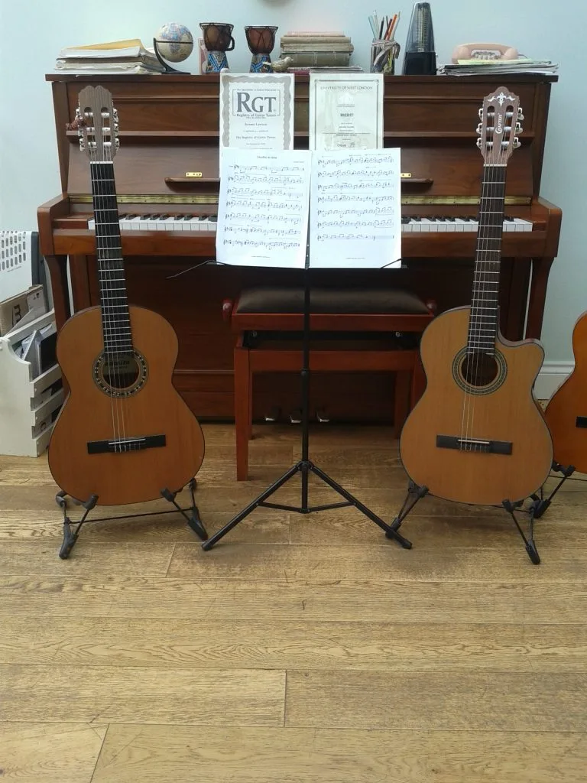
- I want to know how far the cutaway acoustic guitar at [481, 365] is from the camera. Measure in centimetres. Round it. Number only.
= 247
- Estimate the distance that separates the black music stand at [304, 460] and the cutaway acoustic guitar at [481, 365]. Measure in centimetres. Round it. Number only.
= 49
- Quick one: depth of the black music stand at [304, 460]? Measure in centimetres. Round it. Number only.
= 246
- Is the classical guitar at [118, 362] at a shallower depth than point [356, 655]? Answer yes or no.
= No
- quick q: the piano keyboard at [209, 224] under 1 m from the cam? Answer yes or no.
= No
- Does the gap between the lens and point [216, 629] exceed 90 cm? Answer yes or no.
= Yes
